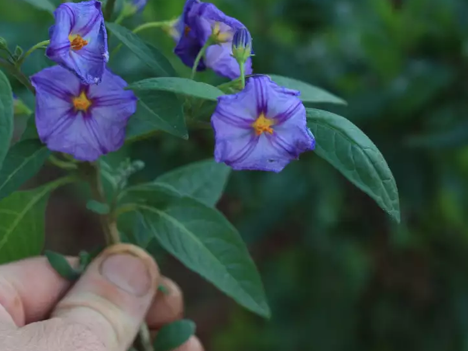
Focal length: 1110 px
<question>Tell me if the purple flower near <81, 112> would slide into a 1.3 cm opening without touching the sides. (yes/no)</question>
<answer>no</answer>
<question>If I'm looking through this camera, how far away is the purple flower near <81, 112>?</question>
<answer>30 cm from the camera.</answer>
